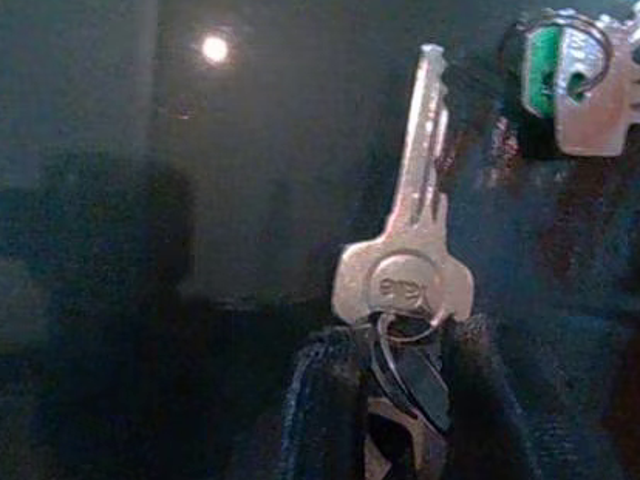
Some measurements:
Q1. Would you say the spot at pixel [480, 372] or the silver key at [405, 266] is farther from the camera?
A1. the silver key at [405, 266]

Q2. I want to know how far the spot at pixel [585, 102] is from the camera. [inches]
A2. 4.1 inches

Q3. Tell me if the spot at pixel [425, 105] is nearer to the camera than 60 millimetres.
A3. no

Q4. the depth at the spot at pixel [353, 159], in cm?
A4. 12.0 centimetres

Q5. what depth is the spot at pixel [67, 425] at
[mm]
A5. 113 millimetres

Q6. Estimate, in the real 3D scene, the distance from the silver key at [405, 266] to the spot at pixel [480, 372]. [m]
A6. 0.027 metres

